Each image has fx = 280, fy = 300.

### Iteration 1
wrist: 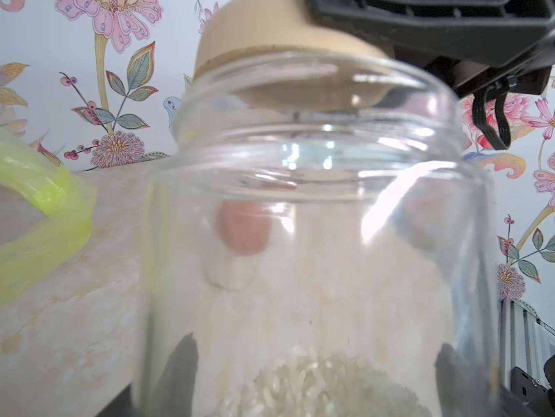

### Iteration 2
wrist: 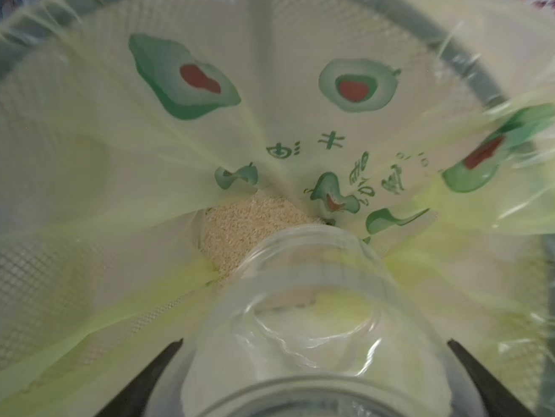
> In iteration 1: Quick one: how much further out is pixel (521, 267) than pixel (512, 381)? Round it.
15 cm
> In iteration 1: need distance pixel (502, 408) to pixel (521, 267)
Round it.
73 cm
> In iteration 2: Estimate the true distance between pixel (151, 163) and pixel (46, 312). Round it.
8 cm
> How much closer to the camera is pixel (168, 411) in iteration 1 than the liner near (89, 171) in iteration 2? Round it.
7 cm
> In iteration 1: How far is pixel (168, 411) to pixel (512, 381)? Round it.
60 cm
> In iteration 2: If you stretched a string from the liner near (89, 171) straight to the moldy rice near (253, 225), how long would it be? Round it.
20 cm
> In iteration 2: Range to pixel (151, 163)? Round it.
17 cm
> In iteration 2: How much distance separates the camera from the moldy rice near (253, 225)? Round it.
33 cm
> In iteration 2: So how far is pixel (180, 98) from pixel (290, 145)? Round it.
7 cm
